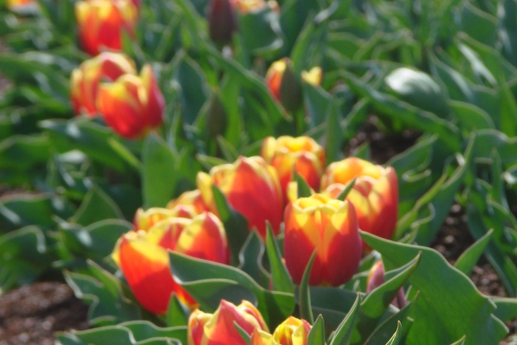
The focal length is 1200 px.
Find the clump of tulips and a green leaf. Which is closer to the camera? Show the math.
Clump of tulips: pixel (261, 208), depth ≈ 94.3 cm
Green leaf: pixel (228, 287), depth ≈ 84.0 cm
Comparison: 84.0 < 94.3
Closer to the camera: green leaf
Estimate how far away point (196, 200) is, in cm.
96.2
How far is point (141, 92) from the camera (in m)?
1.19
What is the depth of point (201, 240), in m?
0.89
